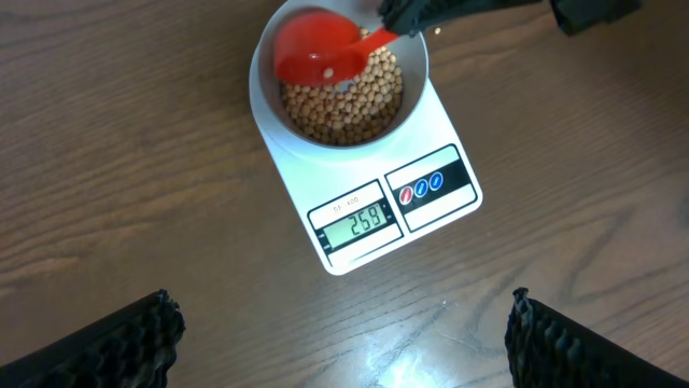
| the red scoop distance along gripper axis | 6.6 inches. |
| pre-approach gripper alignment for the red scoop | Left by 0.6 inches, then up by 2.3 inches. |
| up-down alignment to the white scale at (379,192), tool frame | Down by 2.2 inches. |
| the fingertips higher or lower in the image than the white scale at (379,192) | Lower. |
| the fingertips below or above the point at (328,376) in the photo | Above. |
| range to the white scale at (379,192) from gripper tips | 8.2 inches. |
